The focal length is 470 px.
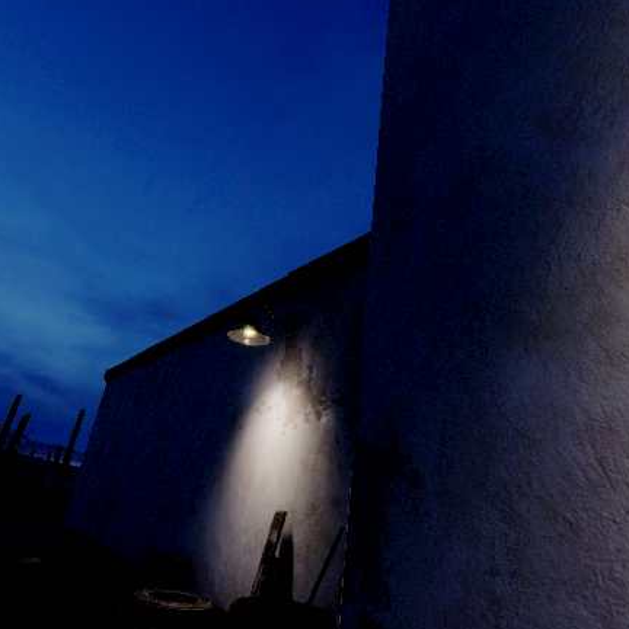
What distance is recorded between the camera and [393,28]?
88.2 inches

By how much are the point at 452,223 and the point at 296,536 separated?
340 cm

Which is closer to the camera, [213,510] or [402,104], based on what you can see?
[402,104]

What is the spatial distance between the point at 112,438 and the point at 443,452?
947 centimetres

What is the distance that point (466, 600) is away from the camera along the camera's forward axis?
3.55ft

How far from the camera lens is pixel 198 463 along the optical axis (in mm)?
5952

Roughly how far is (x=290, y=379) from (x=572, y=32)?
4.00 metres

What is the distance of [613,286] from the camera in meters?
1.04

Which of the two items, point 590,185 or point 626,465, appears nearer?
point 626,465

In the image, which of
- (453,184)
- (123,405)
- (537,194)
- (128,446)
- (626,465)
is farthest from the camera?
(123,405)

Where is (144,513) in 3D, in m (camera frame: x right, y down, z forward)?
(-2.46, 2.85, 6.79)

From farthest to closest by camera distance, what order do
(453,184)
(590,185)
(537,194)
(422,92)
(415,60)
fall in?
(415,60) → (422,92) → (453,184) → (537,194) → (590,185)

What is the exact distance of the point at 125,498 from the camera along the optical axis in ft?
25.0

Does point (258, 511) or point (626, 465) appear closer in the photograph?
point (626, 465)

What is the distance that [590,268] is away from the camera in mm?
1094

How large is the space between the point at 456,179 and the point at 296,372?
355cm

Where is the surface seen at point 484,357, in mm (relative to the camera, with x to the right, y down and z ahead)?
(440, 110, 1243)

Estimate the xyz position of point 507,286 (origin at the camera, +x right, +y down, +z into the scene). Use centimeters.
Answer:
(51, -8, 126)

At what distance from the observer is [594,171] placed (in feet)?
3.81

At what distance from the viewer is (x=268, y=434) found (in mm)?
4899

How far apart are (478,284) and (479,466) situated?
0.49 meters

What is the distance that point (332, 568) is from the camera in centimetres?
361

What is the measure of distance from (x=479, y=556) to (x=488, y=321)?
1.84ft
